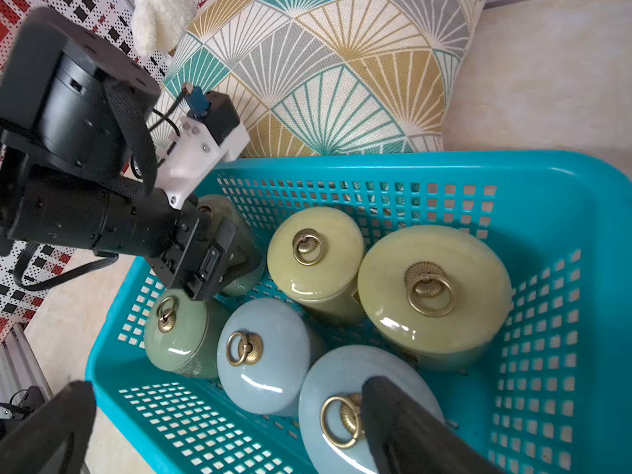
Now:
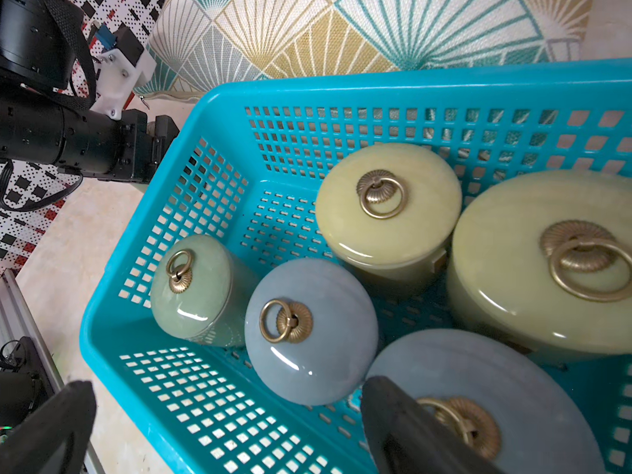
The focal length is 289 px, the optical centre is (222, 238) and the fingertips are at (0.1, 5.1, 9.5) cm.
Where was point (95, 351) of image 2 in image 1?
[99, 387]
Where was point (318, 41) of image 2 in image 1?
[263, 134]
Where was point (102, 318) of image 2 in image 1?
[103, 359]
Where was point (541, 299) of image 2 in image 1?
[406, 318]
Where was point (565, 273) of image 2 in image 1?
[417, 299]
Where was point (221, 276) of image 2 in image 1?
[199, 317]
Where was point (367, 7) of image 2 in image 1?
[292, 114]
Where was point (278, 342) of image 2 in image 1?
[239, 365]
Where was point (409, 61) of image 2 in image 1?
[324, 149]
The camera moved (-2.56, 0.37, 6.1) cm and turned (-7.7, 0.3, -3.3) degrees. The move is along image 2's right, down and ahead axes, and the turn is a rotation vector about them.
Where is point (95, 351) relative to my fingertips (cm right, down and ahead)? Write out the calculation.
Same point in image 1: (99, 387)
Lens distortion: small, but non-square pixels can throw off triangulation
Depth by eye ≈ 23.0 cm
Right of the camera ≈ -10.1 cm
Down from the camera ≈ 8.4 cm
Offset = (right, down, depth) - fingertips = (-10.1, 8.4, 23.0) - (0.1, 5.1, 9.5) = (-10.2, 3.3, 13.5) cm
Between the fingers? no
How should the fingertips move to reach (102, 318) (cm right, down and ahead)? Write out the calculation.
Same point in image 1: (103, 359)
Lens distortion: small
Corrected for the turn = (103, 359) rotated by (7.7, -0.3, 3.3) degrees = (101, 309)
Disparity in y = 309 - 318 = -9 px, too small to triangulate
Depth by eye ≈ 25.1 cm
Right of the camera ≈ -10.5 cm
Down from the camera ≈ 6.5 cm
Offset = (right, down, depth) - fingertips = (-10.5, 6.5, 25.1) - (0.1, 5.1, 9.5) = (-10.6, 1.4, 15.6) cm
Between the fingers? no
